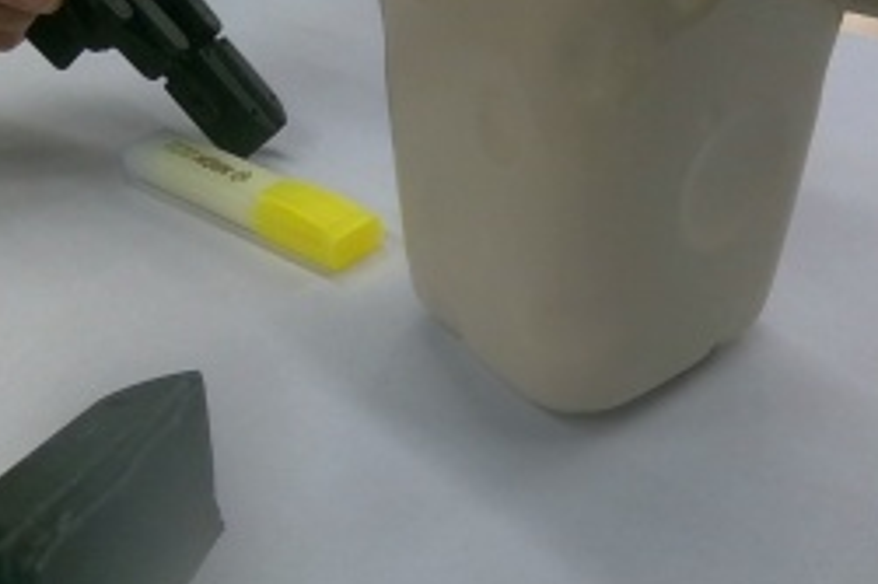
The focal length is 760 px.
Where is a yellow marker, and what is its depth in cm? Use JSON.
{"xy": [316, 222], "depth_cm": 24.1}
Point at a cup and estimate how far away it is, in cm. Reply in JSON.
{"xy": [610, 61], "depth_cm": 12.6}
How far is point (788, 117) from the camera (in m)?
0.16
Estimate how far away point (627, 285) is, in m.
0.16
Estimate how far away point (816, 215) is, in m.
0.26
